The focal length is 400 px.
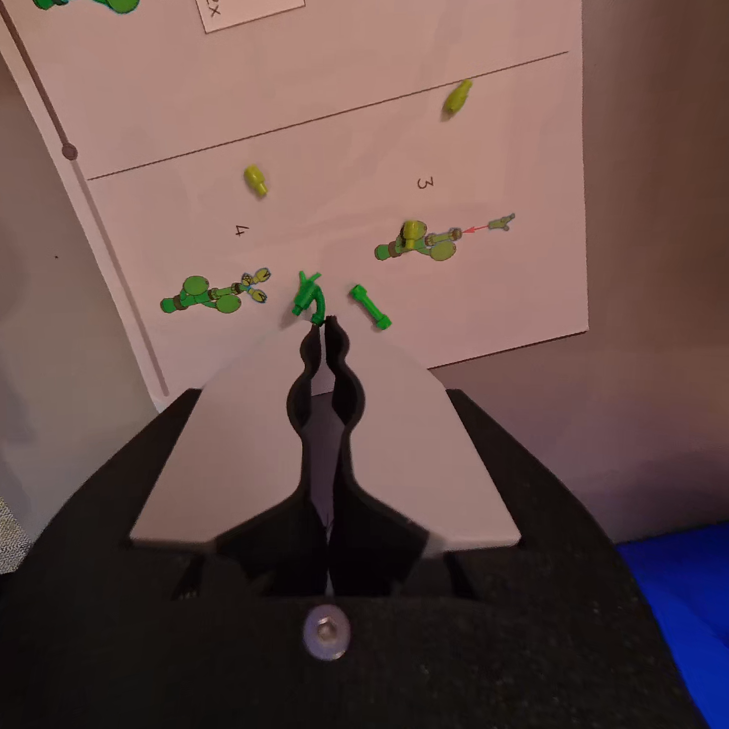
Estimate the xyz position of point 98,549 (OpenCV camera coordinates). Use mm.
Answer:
(-41, 29, 59)

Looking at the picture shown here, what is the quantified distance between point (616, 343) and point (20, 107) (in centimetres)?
23.0

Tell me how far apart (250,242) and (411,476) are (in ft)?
0.343

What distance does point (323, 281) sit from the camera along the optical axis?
149 mm

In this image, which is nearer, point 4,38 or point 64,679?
point 64,679

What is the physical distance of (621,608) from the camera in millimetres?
60

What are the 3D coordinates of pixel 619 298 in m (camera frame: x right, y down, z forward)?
(0.097, -0.026, 0.165)

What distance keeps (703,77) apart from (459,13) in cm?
8.5

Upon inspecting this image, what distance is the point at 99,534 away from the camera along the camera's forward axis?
6.1cm

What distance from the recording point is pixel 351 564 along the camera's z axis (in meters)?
0.187

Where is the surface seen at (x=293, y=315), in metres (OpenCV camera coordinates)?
(-0.029, -0.019, 0.152)

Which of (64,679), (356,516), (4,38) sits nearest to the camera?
(64,679)

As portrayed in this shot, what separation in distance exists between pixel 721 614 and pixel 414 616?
0.179 m

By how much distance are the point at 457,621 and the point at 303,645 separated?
0.019m

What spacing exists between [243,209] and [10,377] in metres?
0.114

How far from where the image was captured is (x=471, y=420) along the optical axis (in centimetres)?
8.9

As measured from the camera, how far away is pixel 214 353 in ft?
0.502

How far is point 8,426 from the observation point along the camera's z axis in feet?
0.500

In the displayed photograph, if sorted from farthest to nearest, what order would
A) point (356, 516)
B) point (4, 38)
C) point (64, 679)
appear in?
point (4, 38), point (356, 516), point (64, 679)

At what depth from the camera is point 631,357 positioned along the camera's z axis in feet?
0.575

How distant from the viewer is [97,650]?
0.045 metres

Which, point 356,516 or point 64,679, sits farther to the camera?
point 356,516
